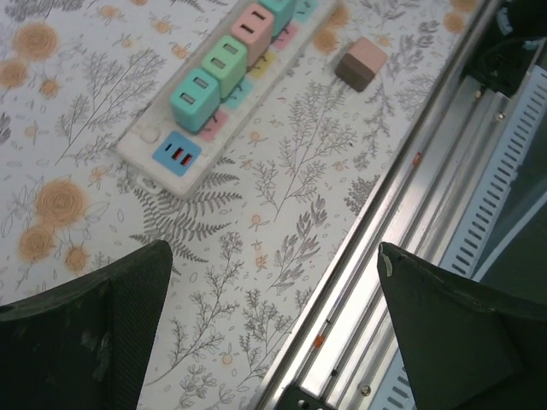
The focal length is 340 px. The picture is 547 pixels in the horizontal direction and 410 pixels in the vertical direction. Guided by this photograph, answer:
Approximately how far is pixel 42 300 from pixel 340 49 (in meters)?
0.396

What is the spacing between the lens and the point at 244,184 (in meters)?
0.345

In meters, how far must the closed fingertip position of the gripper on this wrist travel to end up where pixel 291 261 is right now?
0.194

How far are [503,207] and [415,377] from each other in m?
0.361

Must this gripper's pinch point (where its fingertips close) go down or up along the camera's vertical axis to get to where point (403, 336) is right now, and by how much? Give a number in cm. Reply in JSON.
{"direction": "down", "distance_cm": 2.7}

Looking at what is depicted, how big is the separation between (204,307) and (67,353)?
0.252m

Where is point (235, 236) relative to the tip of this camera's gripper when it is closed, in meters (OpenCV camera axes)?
(-0.036, 0.012, 0.186)

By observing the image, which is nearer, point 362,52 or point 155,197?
point 155,197

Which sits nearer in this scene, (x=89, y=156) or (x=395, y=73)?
(x=89, y=156)

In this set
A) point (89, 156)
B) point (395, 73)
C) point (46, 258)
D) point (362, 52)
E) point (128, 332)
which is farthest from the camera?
point (395, 73)

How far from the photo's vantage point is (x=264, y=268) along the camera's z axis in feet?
1.095

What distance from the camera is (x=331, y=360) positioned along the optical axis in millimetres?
328

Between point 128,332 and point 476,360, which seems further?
point 128,332

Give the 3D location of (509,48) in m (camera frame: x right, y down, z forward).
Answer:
(0.297, -0.196, 0.411)

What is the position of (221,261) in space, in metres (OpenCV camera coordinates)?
(-0.048, 0.055, 0.329)

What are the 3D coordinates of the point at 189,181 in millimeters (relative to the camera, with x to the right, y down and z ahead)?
(-74, -22, 307)

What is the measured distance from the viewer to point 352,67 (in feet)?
1.176

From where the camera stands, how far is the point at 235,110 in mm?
326

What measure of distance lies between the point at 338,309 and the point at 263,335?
0.262 ft

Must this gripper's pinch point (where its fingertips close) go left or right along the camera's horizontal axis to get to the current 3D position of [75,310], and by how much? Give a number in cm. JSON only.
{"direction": "left", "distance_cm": 4.8}

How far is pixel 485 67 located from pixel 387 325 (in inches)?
13.01

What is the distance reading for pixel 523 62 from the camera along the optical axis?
0.413 meters

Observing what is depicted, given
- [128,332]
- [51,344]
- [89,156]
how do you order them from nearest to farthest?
[51,344] → [128,332] → [89,156]

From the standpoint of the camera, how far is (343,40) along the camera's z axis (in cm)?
39.3

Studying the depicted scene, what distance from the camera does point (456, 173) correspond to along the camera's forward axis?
0.384m

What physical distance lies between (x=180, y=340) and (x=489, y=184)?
0.378m

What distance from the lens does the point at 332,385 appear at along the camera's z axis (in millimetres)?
324
